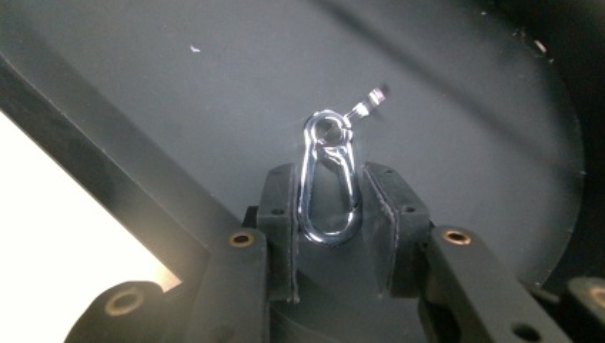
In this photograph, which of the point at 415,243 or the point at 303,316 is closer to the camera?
the point at 415,243

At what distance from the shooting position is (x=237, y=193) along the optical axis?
0.401 ft

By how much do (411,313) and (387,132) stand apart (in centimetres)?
6.9

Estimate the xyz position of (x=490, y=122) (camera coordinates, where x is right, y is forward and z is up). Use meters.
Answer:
(0.075, 0.122, 0.019)

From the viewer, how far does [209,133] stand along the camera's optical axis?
4.90 inches

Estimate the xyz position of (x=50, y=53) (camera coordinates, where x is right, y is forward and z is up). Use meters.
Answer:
(-0.106, 0.130, 0.049)

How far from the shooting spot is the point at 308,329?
0.12 meters

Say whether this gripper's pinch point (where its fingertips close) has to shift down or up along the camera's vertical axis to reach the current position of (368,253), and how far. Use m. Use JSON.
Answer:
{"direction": "down", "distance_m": 0.023}

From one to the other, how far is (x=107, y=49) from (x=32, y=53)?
1.28 inches

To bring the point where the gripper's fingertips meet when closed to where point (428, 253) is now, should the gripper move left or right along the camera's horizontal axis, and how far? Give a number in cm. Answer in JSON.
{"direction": "right", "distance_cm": 2.0}

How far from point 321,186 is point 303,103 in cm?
4.1

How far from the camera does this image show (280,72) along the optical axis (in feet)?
0.41

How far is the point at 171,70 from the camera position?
0.13m

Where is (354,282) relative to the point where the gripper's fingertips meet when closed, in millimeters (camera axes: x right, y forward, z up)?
(11, 6, -36)

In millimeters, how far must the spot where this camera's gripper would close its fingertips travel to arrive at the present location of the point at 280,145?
27

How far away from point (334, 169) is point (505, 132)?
7.5 centimetres

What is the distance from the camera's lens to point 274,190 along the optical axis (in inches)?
3.34

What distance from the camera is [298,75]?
12.5 centimetres

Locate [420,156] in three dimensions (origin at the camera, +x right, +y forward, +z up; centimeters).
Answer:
(4.7, 12.2, 0.6)

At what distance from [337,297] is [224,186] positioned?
61 mm

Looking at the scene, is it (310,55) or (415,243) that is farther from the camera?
(310,55)

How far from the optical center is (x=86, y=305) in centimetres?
12.1

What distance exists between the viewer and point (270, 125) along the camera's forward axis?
124mm

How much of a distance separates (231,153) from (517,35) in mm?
124
